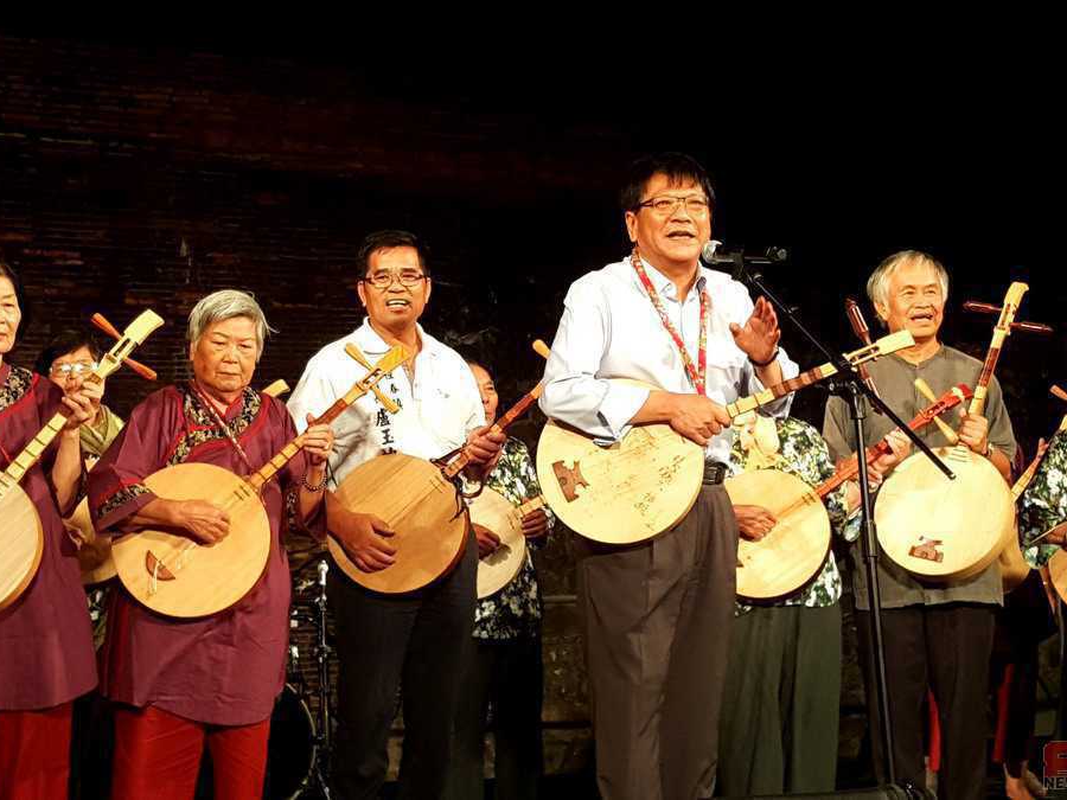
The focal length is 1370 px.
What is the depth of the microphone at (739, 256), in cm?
345.5
